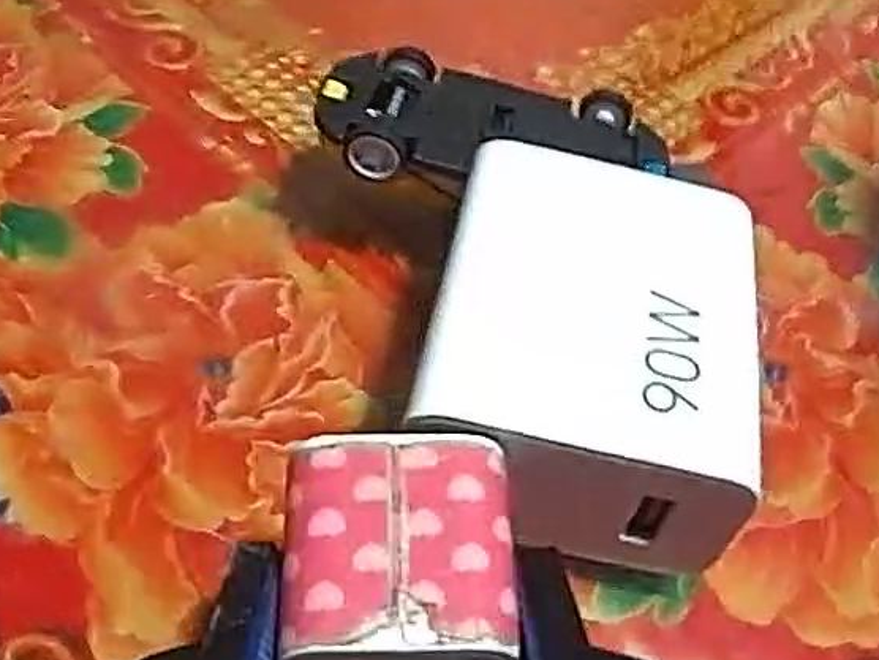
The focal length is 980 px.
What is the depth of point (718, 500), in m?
0.126
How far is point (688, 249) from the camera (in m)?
0.149
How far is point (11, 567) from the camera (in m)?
0.140
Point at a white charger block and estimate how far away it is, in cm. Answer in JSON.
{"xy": [593, 322], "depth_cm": 13.7}
